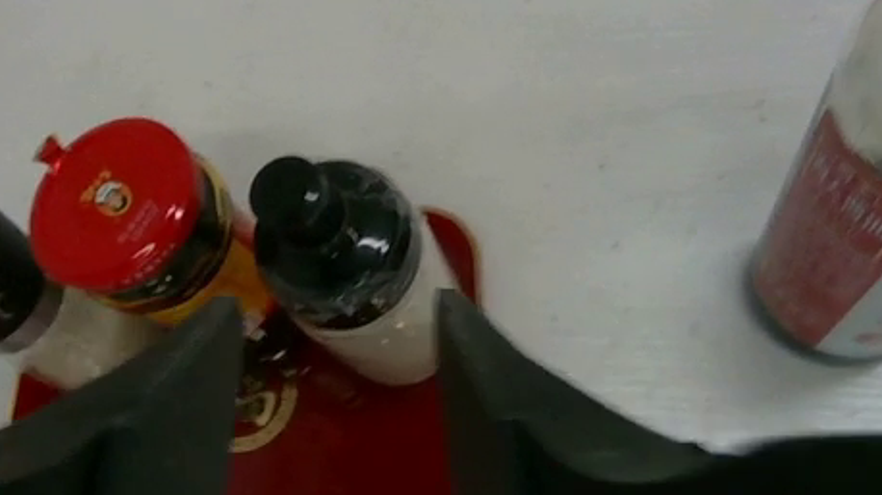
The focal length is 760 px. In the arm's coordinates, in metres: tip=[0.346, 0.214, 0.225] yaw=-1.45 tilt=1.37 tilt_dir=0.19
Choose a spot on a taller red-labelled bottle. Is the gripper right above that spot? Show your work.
Taller red-labelled bottle: pixel (865, 253)
Where the gripper would land: (497, 469)
Error right in the picture: about 0.122 m
Error up in the picture: about 0.033 m
Picture right, in the arm's axes = (cos(yaw), sin(yaw)) = (cos(-1.45), sin(-1.45)) = (0.121, -0.993)
Picture up, in the arm's axes = (-sin(yaw), cos(yaw)) = (0.993, 0.121)
Move = error right * picture right + error up * picture up = 0.122 * (0.121, -0.993) + 0.033 * (0.993, 0.121) = (0.048, -0.117) m
New position = tip + move = (0.346, 0.214) + (0.048, -0.117) = (0.394, 0.097) m
Distance to move = sqrt(0.048^2 + (-0.117)^2) = 0.126 m
Lined up (within 0.02 m)? 0.126 >= 0.02, so no
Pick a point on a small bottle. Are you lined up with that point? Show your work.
Small bottle: pixel (347, 253)
Where the gripper would land: (497, 469)
Error right in the picture: about -0.026 m
Error up in the picture: about 0.052 m
Picture right, in the arm's axes = (cos(yaw), sin(yaw)) = (cos(-1.45), sin(-1.45)) = (0.121, -0.993)
Picture up, in the arm's axes = (-sin(yaw), cos(yaw)) = (0.993, 0.121)
Move = error right * picture right + error up * picture up = -0.026 * (0.121, -0.993) + 0.052 * (0.993, 0.121) = (0.048, 0.032) m
New position = tip + move = (0.346, 0.214) + (0.048, 0.032) = (0.394, 0.246) m
Distance to move = sqrt(0.048^2 + 0.032^2) = 0.058 m
Lined up (within 0.02 m)? 0.058 >= 0.02, so no
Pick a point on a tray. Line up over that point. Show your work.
Tray: pixel (339, 494)
Where the gripper would land: (497, 469)
Error right in the picture: about -0.070 m
Error up in the picture: about -0.007 m
Picture right, in the arm's axes = (cos(yaw), sin(yaw)) = (cos(-1.45), sin(-1.45)) = (0.121, -0.993)
Picture up, in the arm's axes = (-sin(yaw), cos(yaw)) = (0.993, 0.121)
Move = error right * picture right + error up * picture up = -0.070 * (0.121, -0.993) + (-0.007) * (0.993, 0.121) = (-0.015, 0.069) m
New position = tip + move = (0.346, 0.214) + (-0.015, 0.069) = (0.331, 0.283) m
Distance to move = sqrt((-0.015)^2 + 0.069^2) = 0.071 m
Lined up before the move (within 0.02 m)? 0.071 >= 0.02, so no
